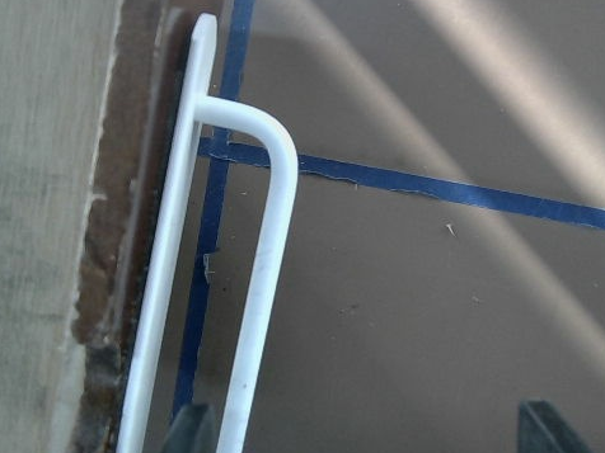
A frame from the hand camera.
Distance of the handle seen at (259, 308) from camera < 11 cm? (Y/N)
N
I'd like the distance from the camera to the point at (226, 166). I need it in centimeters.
30.4
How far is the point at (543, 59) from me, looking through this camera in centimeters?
28.2
